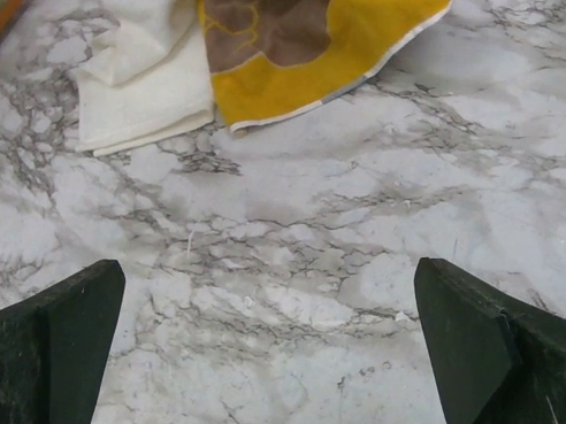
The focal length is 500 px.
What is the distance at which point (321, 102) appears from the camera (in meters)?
0.457

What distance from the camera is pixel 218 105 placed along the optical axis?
47.3 cm

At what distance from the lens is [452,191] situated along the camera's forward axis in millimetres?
395

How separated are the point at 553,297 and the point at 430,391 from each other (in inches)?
4.32

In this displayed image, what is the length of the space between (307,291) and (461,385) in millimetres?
290

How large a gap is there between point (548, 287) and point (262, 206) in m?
0.233

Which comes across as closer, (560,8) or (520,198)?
(520,198)

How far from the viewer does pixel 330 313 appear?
0.390m

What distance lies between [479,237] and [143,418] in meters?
0.302

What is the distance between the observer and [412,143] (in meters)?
0.419

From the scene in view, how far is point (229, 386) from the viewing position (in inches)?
15.47

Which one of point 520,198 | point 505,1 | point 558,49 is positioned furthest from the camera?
point 505,1

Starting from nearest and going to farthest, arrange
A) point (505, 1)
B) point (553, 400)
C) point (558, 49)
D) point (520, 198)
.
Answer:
point (553, 400), point (520, 198), point (558, 49), point (505, 1)

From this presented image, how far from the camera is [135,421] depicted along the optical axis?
0.406 m

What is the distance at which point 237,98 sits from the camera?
1.536ft

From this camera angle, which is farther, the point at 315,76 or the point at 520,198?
the point at 315,76

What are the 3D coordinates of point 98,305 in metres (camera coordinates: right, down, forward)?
(-0.048, 0.024, 0.130)

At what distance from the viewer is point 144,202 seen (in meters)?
0.478

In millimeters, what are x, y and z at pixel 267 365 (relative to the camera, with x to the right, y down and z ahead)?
(-12, 120, 390)

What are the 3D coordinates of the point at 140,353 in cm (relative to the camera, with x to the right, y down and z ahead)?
(-12.0, 12.0, 42.5)

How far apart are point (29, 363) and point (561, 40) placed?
0.459 m

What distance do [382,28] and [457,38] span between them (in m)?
0.092
